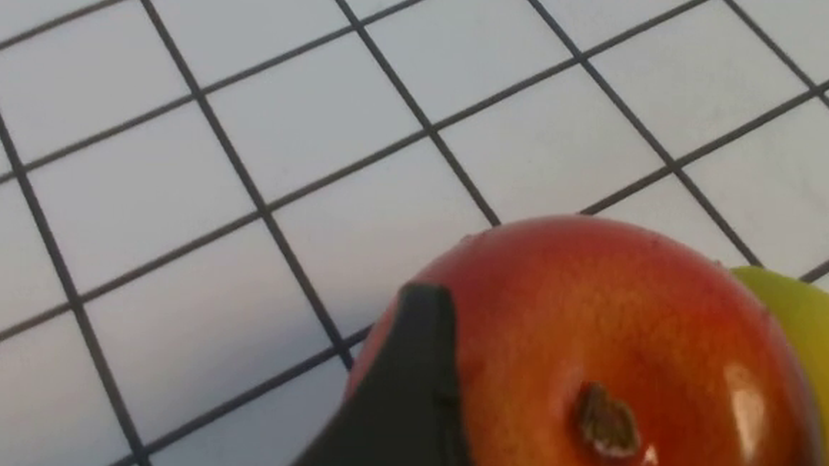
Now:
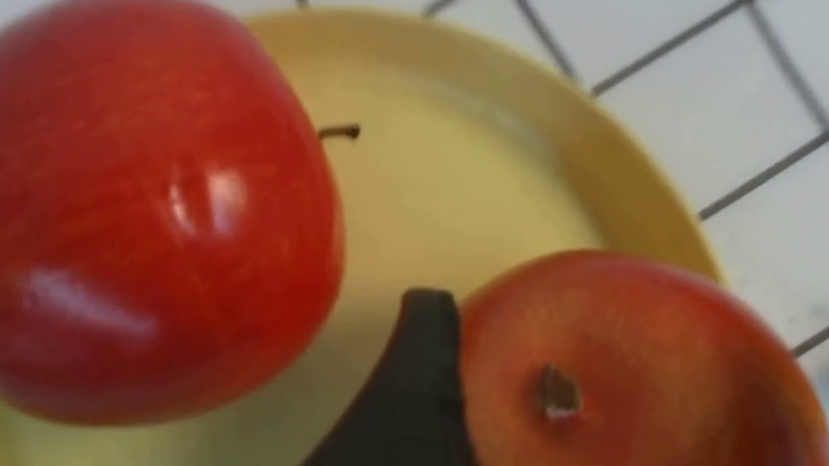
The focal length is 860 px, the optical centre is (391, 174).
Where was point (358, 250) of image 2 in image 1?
out of view
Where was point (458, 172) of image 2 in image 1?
out of view
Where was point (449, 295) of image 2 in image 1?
on the gripper
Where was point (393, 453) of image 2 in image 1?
on the gripper
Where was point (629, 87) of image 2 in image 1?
out of view
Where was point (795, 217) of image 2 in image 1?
out of view
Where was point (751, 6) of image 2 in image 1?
out of view
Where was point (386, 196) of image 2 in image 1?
out of view
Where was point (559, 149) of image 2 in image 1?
out of view
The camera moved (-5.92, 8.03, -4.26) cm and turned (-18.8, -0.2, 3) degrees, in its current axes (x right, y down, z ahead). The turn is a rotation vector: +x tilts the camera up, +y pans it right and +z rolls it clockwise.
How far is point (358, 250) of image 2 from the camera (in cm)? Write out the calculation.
Same point in image 1: out of view, so can't triangulate
Estimated depth ≈ 22.2 cm
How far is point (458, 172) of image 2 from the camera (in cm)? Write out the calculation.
Same point in image 1: out of view, so can't triangulate
Estimated depth ≈ 22.2 cm
